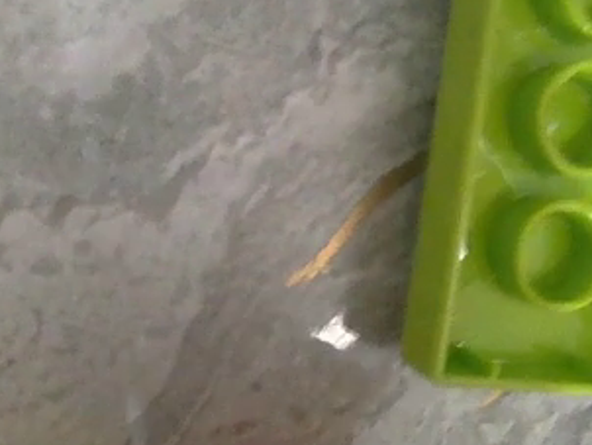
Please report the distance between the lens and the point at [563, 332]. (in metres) 0.10
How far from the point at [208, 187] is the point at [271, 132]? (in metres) 0.01
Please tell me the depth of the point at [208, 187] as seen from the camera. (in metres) 0.09
